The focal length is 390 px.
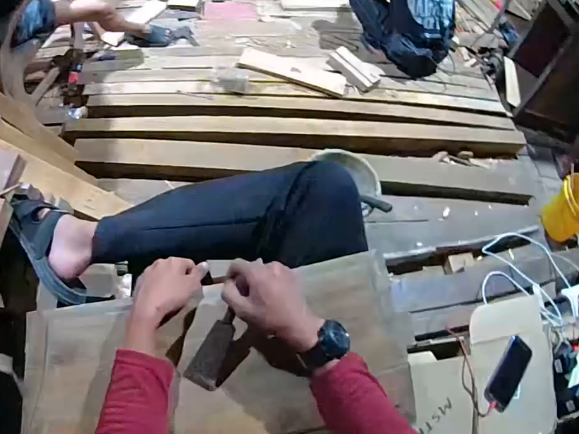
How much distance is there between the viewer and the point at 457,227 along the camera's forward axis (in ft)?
5.495

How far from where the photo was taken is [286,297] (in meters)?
0.469

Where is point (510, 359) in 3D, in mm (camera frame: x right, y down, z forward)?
(504, 308, 708)

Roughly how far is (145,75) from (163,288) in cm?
139.5

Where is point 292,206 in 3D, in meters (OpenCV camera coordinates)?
(0.005, -0.016, 0.601)

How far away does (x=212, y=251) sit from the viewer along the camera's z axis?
58.2 centimetres

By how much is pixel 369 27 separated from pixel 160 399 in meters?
2.192

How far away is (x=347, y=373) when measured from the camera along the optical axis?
1.458ft

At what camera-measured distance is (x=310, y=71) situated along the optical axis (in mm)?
1776

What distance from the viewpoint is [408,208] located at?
1.733 m

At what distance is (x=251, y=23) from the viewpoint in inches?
85.53

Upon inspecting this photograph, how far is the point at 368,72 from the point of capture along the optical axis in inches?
72.98

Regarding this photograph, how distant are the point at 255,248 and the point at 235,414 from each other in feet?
0.828

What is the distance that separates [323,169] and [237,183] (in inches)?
5.45

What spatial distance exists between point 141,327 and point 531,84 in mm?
2899

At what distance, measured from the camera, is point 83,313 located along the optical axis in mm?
521

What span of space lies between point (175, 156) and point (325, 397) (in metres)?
1.097

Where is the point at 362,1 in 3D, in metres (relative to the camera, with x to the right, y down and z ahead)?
(0.489, -1.194, 1.954)
